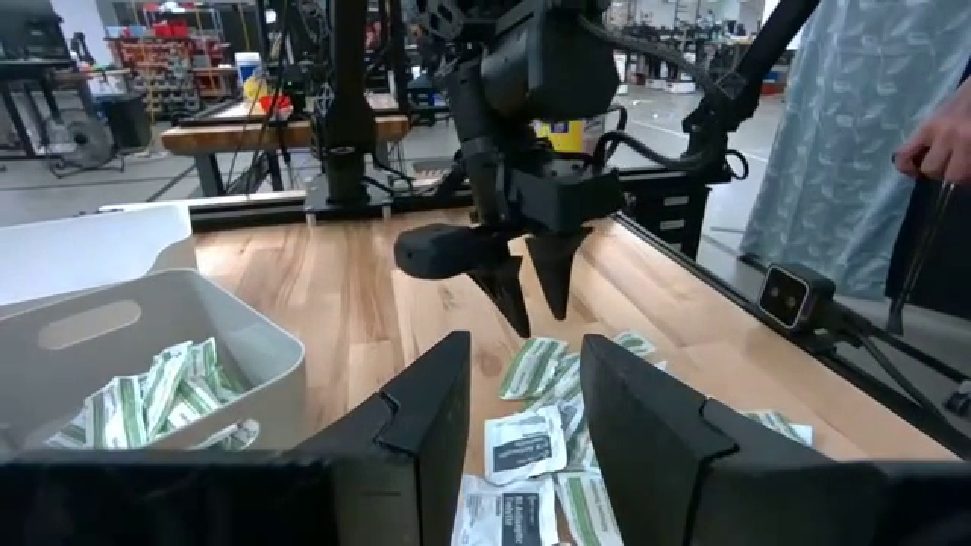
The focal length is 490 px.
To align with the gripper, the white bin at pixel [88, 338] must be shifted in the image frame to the right.
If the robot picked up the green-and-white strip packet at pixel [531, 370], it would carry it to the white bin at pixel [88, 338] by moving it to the left in the frame.
